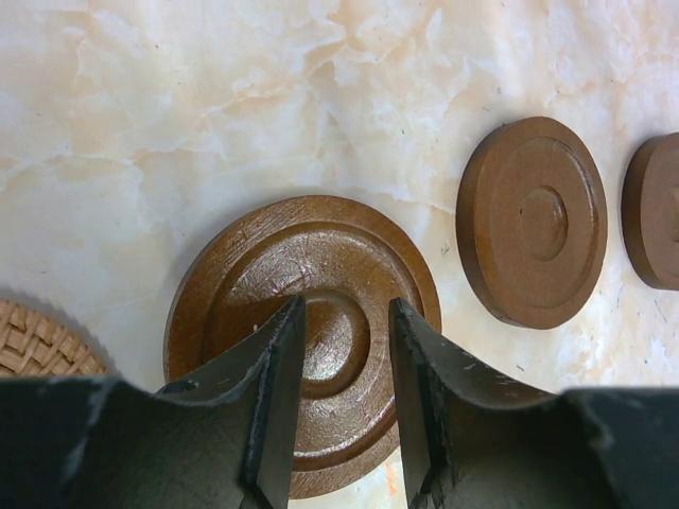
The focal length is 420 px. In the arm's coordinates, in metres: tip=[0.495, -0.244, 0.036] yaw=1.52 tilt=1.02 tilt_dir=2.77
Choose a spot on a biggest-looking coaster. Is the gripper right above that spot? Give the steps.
Biggest-looking coaster: at (329, 249)
Going straight down, the gripper lands at: (339, 307)
Offset right in the picture: about -0.005 m
Offset up in the picture: about 0.022 m
Picture right, in the arm's axes = (cos(yaw), sin(yaw)) = (cos(1.52), sin(1.52)) = (0.051, 0.999)
Picture up, in the arm's axes = (-sin(yaw), cos(yaw)) = (-0.999, 0.051)
Move = offset right * picture right + offset up * picture up = -0.005 * (0.051, 0.999) + 0.022 * (-0.999, 0.051) = (-0.022, -0.004) m
New position = tip + move = (0.495, -0.244) + (-0.022, -0.004) = (0.473, -0.248) m
Distance to move = sqrt((-0.022)^2 + (-0.004)^2) = 0.022 m
Lined up (within 0.02 m)? 0.022 >= 0.02, so no
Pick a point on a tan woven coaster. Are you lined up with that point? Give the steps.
Tan woven coaster: at (36, 347)
Going straight down, the gripper lands at: (339, 307)
Offset right in the picture: about -0.093 m
Offset up in the picture: about -0.009 m
Picture right, in the arm's axes = (cos(yaw), sin(yaw)) = (cos(1.52), sin(1.52)) = (0.051, 0.999)
Picture up, in the arm's axes = (-sin(yaw), cos(yaw)) = (-0.999, 0.051)
Move = offset right * picture right + offset up * picture up = -0.093 * (0.051, 0.999) + (-0.009) * (-0.999, 0.051) = (0.004, -0.093) m
New position = tip + move = (0.495, -0.244) + (0.004, -0.093) = (0.499, -0.337) m
Distance to move = sqrt(0.004^2 + (-0.093)^2) = 0.093 m
Lined up (within 0.02 m)? 0.093 >= 0.02, so no
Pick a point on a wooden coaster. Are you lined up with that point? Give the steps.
Wooden coaster: at (532, 202)
Going straight down, the gripper lands at: (339, 307)
Offset right in the picture: about 0.113 m
Offset up in the picture: about 0.052 m
Picture right, in the arm's axes = (cos(yaw), sin(yaw)) = (cos(1.52), sin(1.52)) = (0.051, 0.999)
Picture up, in the arm's axes = (-sin(yaw), cos(yaw)) = (-0.999, 0.051)
Move = offset right * picture right + offset up * picture up = 0.113 * (0.051, 0.999) + 0.052 * (-0.999, 0.051) = (-0.046, 0.116) m
New position = tip + move = (0.495, -0.244) + (-0.046, 0.116) = (0.449, -0.128) m
Distance to move = sqrt((-0.046)^2 + 0.116^2) = 0.125 m
Lined up (within 0.02 m)? 0.125 >= 0.02, so no
